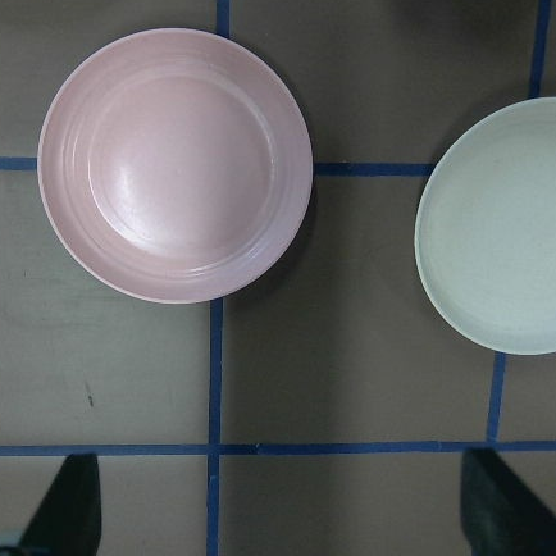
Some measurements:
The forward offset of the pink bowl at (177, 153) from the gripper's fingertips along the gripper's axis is 30.6 cm.
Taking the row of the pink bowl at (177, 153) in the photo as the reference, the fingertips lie below it.
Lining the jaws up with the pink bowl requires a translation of 5.3 cm left and 10.1 cm up.
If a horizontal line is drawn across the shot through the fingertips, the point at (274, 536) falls below it.
